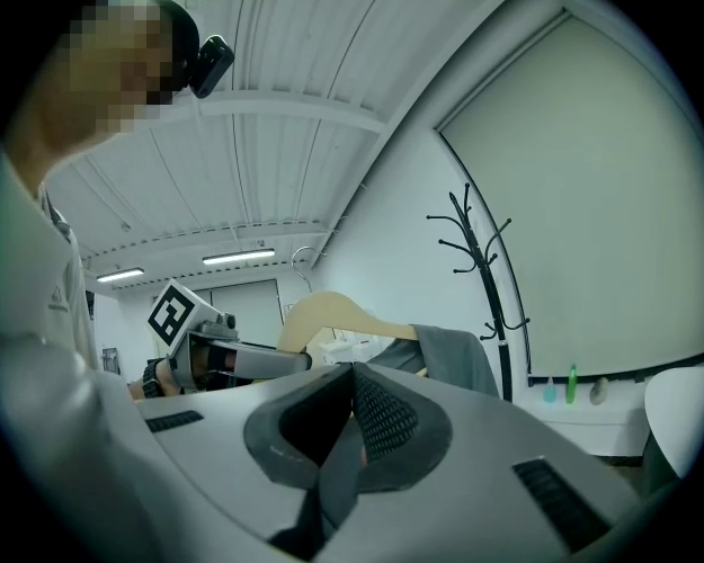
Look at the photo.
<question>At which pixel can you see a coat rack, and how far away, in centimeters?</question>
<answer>(490, 286), 65.1 centimetres</answer>
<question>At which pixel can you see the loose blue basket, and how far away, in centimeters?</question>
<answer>I can't answer that: there isn't a loose blue basket in the photo.</answer>
